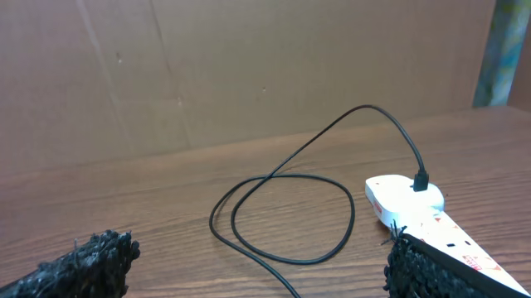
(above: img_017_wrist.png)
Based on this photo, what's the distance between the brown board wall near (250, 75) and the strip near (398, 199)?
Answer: 39.5 cm or so.
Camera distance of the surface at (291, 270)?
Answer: The surface at (291, 270) sits about 30.5 cm away.
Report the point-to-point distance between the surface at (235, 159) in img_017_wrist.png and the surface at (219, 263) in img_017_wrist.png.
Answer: Roughly 27.2 cm in a straight line.
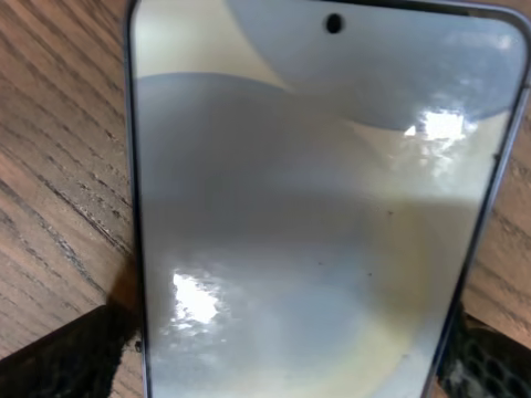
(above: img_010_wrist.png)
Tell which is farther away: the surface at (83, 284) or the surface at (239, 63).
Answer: The more distant is the surface at (83, 284).
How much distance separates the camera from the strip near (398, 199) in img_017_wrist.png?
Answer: Its depth is about 30.3 cm.
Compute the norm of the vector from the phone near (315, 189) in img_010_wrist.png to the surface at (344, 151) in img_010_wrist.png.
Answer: 1.1 cm or so.
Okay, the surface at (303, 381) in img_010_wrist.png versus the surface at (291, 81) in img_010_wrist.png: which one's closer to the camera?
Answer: Looks like the surface at (291, 81) in img_010_wrist.png.
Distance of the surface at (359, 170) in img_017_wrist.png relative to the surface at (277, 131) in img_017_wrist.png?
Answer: The distance is about 23.2 cm.
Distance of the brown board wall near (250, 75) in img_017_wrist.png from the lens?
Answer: I'd estimate 58.1 cm.
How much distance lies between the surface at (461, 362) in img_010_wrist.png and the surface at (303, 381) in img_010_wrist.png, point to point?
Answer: I'd say 4.3 cm.
